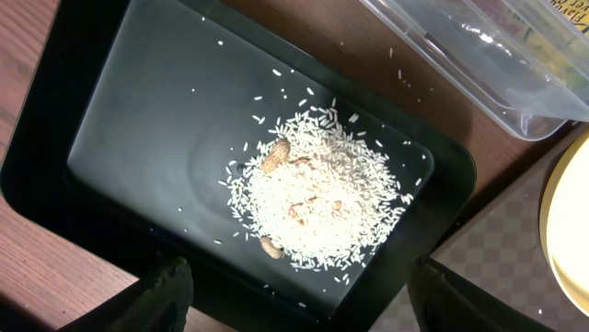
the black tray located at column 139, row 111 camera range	22.3 centimetres.
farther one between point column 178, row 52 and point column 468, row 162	Point column 178, row 52.
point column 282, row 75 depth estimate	21.1 centimetres.
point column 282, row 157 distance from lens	22.0 centimetres.
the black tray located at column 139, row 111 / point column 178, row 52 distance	5.3 centimetres.
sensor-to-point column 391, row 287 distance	20.8 centimetres.
